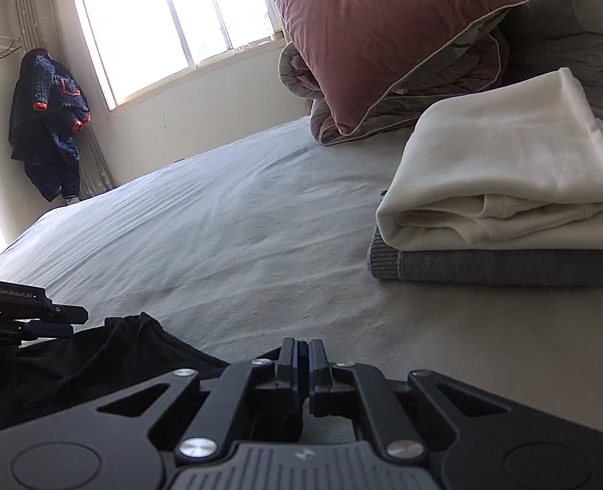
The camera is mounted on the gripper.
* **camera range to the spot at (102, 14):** 197.6 cm
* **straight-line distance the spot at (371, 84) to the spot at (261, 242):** 33.1 cm
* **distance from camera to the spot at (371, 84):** 51.9 cm
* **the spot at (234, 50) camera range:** 215.3 cm
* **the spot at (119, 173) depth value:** 243.4 cm
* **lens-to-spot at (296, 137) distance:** 94.6 cm
